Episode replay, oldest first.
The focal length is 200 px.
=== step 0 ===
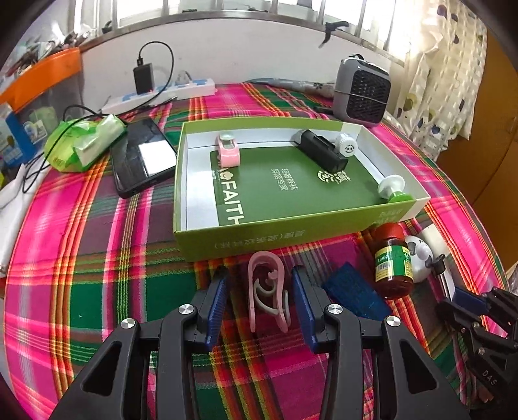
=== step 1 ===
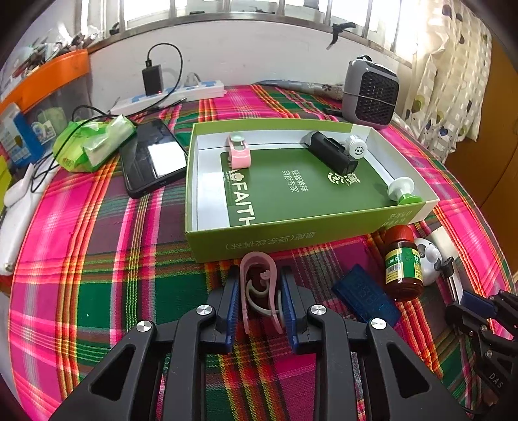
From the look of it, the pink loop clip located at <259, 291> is 0.114 m from the camera.
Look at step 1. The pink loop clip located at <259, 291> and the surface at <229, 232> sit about 0.040 m from each other.
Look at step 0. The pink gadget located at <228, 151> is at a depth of 0.176 m.
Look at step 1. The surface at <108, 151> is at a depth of 0.188 m.
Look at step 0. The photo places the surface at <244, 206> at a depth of 0.162 m.
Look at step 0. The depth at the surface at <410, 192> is 0.180 m.
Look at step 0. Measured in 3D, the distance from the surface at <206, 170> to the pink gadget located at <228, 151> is 0.029 m.
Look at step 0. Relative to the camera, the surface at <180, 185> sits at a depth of 0.137 m.
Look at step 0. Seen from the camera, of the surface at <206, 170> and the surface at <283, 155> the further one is the surface at <283, 155>.
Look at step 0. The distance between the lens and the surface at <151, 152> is 0.191 m.
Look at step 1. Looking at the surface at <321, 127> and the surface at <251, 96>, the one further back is the surface at <251, 96>.
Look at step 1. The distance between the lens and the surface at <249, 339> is 0.102 m.
